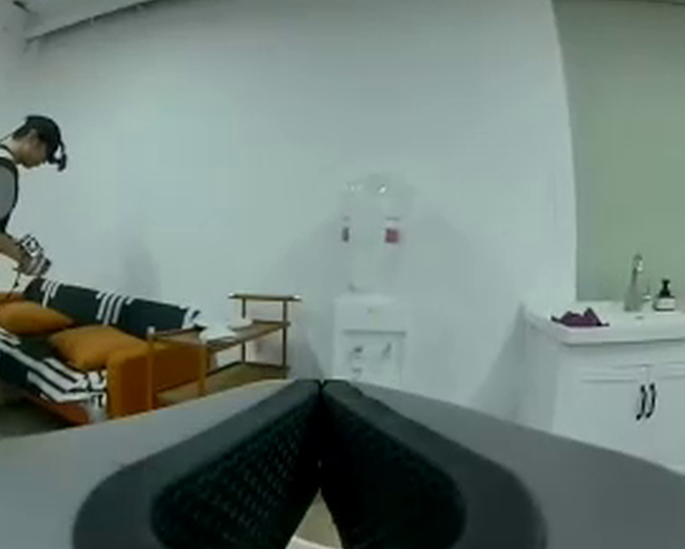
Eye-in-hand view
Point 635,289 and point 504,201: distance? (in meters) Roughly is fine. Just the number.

0.71

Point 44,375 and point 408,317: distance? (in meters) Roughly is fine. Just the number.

1.65

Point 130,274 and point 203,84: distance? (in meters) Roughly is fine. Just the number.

1.26

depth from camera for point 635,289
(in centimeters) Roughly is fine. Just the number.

149

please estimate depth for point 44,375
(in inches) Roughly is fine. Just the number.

60

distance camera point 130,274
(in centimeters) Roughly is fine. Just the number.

220

